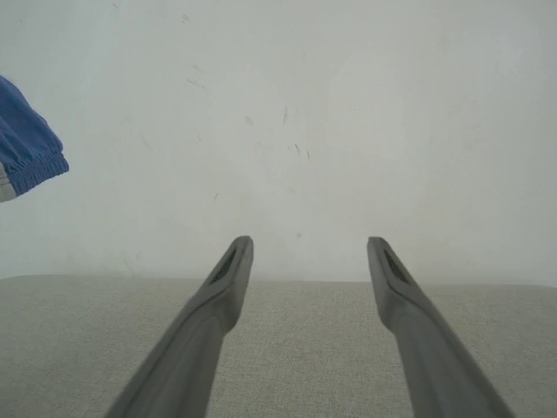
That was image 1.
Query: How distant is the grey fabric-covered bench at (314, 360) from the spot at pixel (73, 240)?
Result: 63.6cm
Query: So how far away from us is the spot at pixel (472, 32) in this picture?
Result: 38.3cm
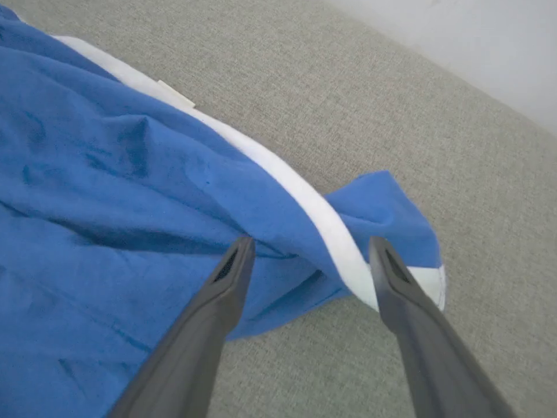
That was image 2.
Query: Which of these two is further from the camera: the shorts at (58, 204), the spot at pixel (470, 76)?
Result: The spot at pixel (470, 76)
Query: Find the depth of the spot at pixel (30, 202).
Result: 14.4cm
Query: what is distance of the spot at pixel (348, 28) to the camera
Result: 24.0cm
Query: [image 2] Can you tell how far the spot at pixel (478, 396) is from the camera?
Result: 4.8cm
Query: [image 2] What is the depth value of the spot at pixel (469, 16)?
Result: 26.4cm
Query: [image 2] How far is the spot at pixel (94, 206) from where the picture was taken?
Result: 14.3cm
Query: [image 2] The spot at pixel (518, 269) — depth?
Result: 14.0cm
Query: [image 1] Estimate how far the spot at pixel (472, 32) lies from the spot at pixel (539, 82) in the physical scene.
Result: 12.4cm
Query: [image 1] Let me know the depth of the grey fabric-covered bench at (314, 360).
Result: 28.0cm
